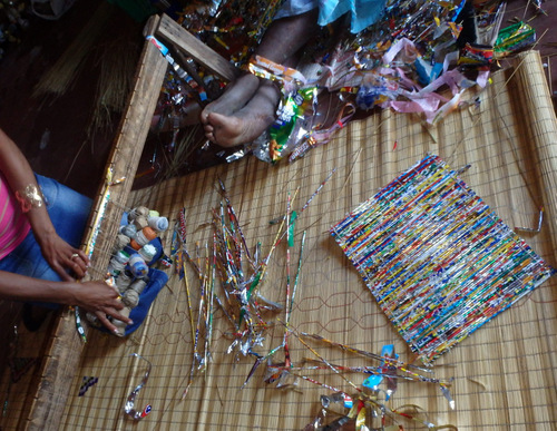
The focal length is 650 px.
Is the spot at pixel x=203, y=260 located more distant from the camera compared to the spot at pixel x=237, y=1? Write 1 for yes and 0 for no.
0

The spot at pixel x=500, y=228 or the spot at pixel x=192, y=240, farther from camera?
spot at pixel x=192, y=240

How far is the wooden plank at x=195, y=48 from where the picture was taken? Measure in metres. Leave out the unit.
2.09

